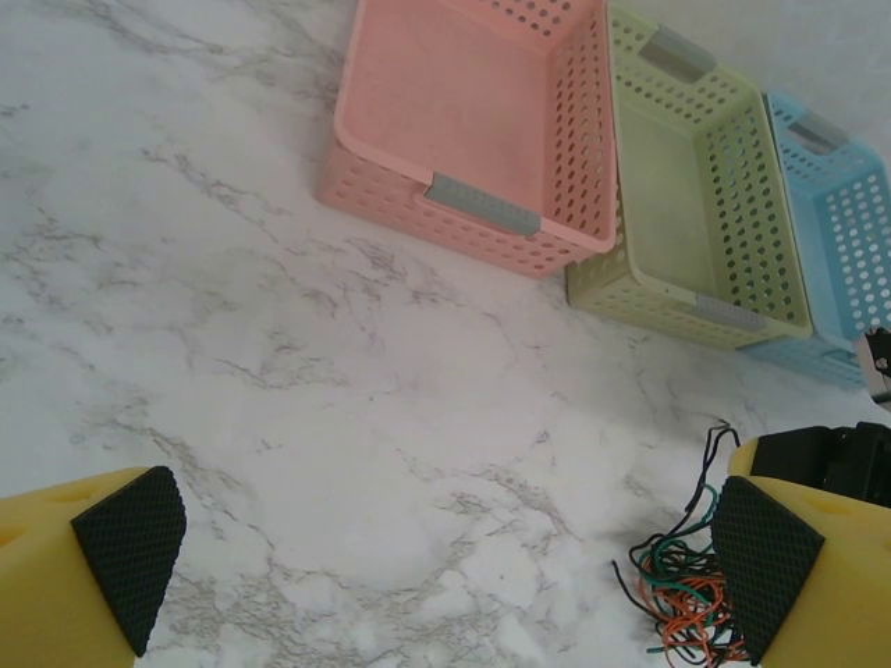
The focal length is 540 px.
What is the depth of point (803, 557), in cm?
7.3
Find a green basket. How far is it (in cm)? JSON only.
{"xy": [700, 270], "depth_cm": 55.0}
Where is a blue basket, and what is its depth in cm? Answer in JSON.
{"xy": [837, 181], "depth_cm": 67.3}
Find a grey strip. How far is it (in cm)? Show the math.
Position in the image: (447, 191)
Endpoints: (431, 185), (539, 228)
Size in pixels = √((539 - 431)² + (228 - 185)²) = 116 px
Actual size ≈ 7.7 cm
Distance from the camera = focal length · actual size / size in pixels = 540 · 7.7 / 116 = 35.8 cm
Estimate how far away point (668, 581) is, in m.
0.39
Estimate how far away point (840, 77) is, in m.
0.59
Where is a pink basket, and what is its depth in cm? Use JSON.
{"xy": [475, 146], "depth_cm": 46.6}
